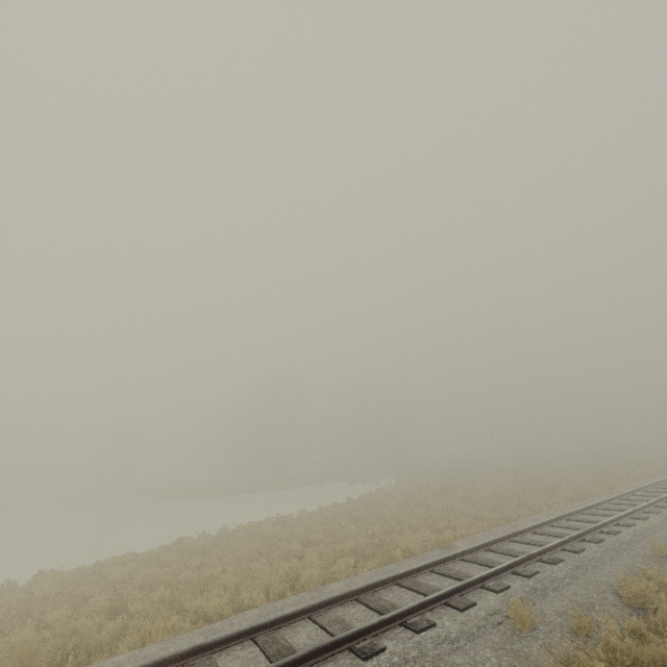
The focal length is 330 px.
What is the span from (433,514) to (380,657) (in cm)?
1226

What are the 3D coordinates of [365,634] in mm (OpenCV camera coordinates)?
(578, 5466, 6062)

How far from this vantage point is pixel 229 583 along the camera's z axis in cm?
1000

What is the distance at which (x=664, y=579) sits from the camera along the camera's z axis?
295 inches

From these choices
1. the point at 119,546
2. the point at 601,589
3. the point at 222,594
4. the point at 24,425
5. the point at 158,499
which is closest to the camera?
the point at 601,589

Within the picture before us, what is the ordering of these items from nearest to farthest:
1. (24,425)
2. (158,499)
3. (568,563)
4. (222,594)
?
1. (568,563)
2. (222,594)
3. (158,499)
4. (24,425)

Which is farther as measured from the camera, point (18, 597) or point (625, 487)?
point (625, 487)

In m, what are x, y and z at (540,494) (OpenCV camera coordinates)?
(11.68, 9.09, 18.83)

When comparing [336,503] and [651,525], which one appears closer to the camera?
[651,525]

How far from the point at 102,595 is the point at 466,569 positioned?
10.8 meters

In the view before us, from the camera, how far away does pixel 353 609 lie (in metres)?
7.30

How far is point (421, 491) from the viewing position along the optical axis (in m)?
26.2

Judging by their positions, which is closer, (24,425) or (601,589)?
(601,589)

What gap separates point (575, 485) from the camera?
21000 millimetres

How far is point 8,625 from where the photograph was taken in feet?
29.4

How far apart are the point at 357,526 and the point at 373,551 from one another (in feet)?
15.4

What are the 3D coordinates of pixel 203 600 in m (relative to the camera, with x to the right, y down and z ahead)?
(-3.48, 7.18, 8.95)
